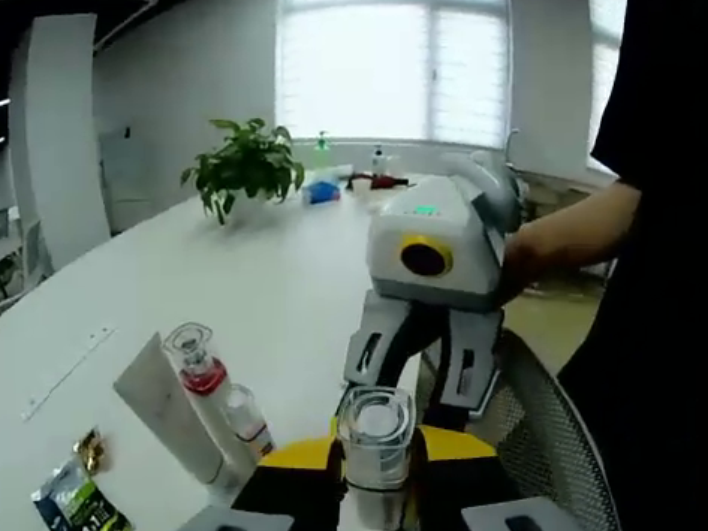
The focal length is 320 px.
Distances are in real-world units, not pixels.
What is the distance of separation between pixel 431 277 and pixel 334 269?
1.788 ft

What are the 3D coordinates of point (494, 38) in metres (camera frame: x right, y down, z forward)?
(0.992, -1.686, 1.700)

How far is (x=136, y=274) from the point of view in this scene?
0.710m

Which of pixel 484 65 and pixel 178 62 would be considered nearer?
pixel 484 65

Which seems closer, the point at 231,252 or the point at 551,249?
the point at 551,249

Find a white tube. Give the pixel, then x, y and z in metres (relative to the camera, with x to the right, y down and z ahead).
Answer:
(166, 413), at (-0.145, 0.110, 0.192)

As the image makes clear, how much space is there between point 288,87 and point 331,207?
1.686 m

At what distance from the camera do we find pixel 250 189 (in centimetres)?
90.3

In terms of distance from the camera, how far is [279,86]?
7.254ft

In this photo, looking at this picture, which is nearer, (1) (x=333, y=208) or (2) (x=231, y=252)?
(2) (x=231, y=252)

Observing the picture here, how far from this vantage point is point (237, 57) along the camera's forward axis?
2147mm

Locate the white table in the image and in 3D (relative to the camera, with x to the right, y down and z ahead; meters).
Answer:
[256,286], at (-0.204, 0.042, 0.641)

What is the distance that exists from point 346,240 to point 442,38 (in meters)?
1.974

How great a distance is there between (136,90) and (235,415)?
12.145 feet

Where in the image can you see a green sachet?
(81, 513)

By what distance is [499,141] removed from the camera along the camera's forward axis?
2.028 m

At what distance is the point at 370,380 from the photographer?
6.62 inches

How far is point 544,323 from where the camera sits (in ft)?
5.782

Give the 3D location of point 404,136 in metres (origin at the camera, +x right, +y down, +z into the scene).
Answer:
(0.370, -0.965, 2.210)

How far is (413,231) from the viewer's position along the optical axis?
0.476 ft

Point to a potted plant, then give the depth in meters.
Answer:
(246,163), 0.872 meters
